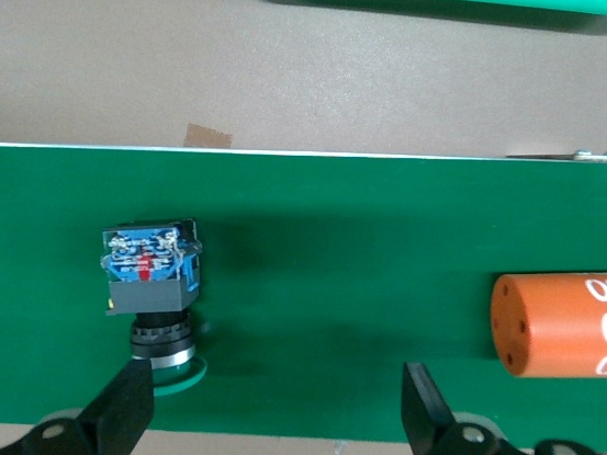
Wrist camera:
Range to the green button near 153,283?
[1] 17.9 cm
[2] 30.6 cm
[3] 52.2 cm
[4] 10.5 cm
[1]
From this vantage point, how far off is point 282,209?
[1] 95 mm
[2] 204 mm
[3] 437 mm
[2]
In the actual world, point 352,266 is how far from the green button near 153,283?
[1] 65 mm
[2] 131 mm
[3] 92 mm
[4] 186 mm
[3]
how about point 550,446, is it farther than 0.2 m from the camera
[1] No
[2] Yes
[1]
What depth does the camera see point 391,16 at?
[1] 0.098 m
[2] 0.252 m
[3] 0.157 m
[2]
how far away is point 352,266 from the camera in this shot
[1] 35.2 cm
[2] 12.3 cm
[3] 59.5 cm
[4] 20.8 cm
[4]
